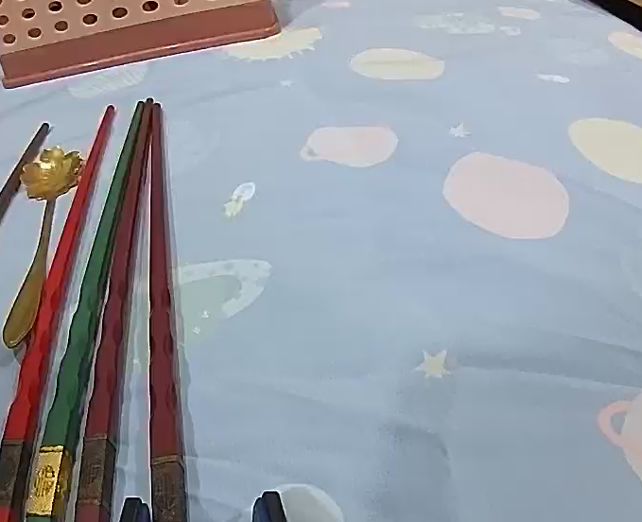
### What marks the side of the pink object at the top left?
It has rows of small holes.

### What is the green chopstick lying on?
It is lying on a light blue cloth.

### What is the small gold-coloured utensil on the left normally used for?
It is a spoon, normally used for stirring or scooping food or drinks.

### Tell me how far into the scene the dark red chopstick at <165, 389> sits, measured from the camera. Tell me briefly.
Depth: 0.143 meters.

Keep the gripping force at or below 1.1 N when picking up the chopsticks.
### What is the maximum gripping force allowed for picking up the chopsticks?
1.1 N

